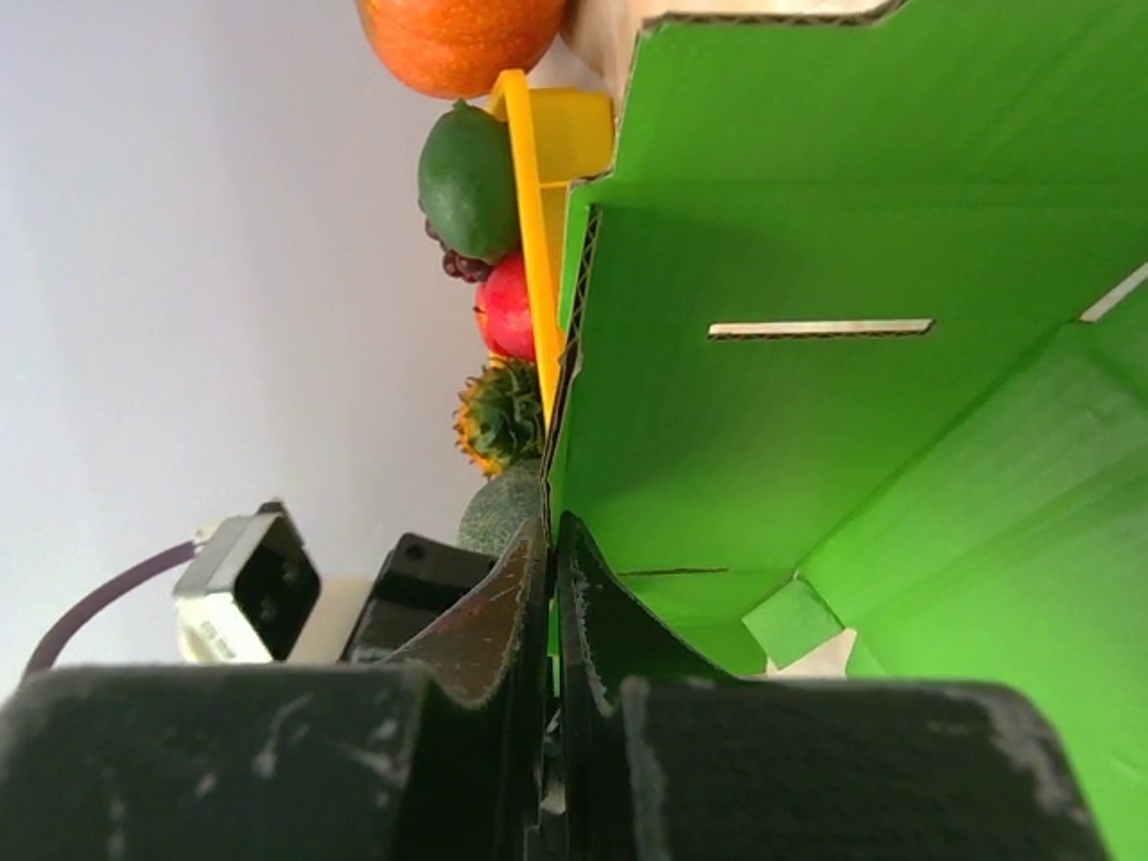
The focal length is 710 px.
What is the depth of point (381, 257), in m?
0.70
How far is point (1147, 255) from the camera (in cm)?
12.0
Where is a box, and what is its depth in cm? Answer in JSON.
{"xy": [894, 198], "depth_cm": 10.6}
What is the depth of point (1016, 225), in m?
0.11
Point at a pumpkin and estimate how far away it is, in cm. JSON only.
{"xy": [449, 49], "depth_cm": 41.0}
